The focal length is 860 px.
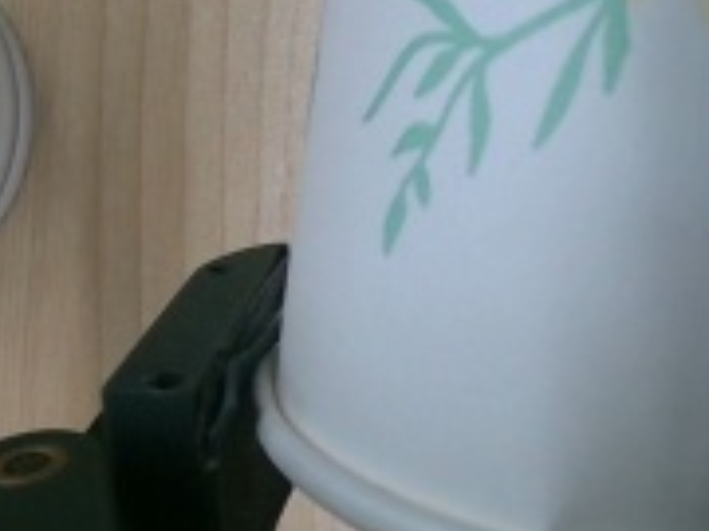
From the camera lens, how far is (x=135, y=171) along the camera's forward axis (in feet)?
0.637

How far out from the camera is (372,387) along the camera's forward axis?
0.070 metres

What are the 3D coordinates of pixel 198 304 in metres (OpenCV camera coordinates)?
(-0.016, 0.004, 0.091)

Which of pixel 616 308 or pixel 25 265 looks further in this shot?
pixel 25 265

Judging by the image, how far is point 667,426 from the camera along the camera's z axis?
6.2 cm

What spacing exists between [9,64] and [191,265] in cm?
6.2

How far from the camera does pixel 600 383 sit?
0.204ft

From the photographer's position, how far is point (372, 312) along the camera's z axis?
0.227 feet

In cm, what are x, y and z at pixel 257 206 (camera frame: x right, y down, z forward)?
(-1.9, -1.2, 18.3)

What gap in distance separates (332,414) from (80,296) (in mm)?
136

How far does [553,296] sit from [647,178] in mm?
11

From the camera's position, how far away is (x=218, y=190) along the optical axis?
186 millimetres

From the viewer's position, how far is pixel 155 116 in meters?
0.193

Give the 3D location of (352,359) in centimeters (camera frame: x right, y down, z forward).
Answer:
(0.0, 0.8, 7.1)

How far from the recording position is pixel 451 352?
0.065m

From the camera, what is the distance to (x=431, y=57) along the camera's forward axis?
0.207 feet

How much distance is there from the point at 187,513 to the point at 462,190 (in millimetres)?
39

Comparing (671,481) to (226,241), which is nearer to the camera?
(671,481)

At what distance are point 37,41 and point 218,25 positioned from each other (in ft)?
0.150

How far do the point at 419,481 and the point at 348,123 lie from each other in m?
0.029
